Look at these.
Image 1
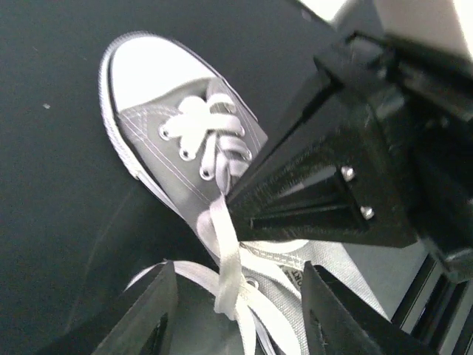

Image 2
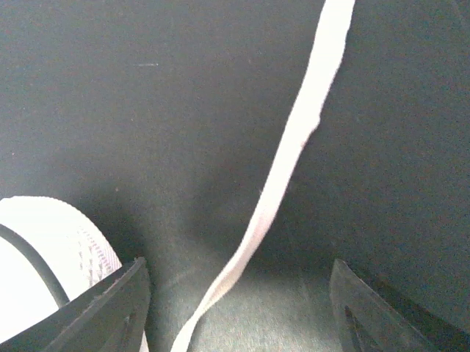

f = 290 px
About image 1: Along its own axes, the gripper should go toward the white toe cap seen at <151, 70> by 2.2 inches left and 2.2 inches up.
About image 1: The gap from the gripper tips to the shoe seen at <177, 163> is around 3.3 inches.
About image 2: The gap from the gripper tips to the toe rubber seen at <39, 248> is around 2.7 inches.
